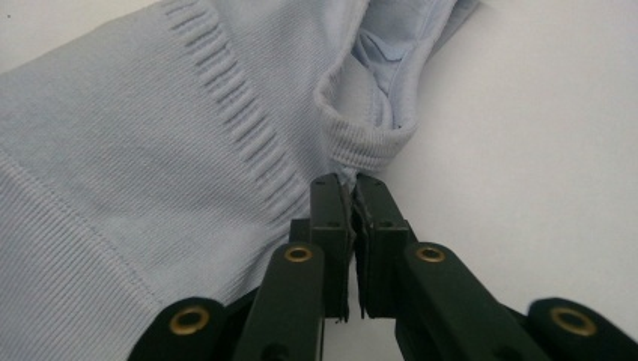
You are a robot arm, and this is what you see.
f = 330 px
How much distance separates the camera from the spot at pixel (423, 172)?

Approximately 14.2 cm.

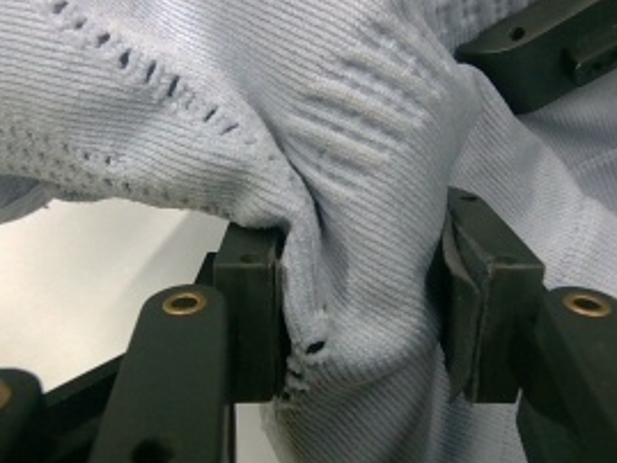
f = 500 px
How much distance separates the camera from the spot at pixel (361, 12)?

Approximately 8.2 cm.

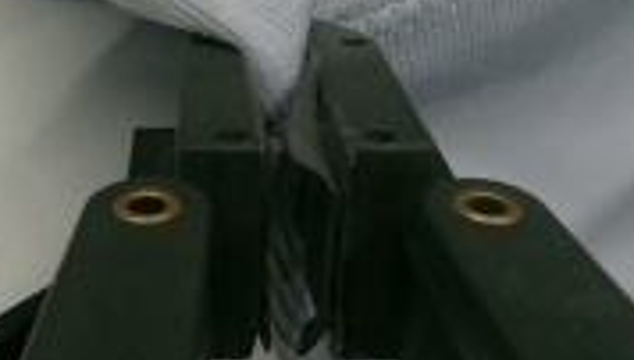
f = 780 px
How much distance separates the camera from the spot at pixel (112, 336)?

Approximately 6.0 cm.

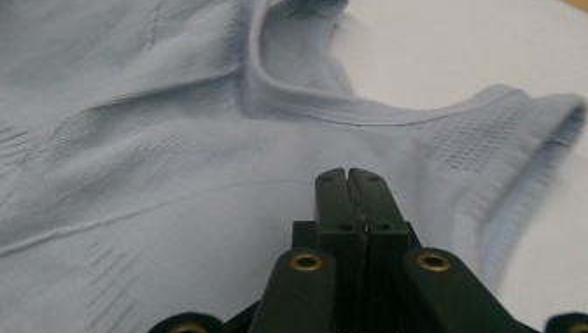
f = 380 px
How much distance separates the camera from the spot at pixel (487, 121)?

Approximately 18.9 cm.

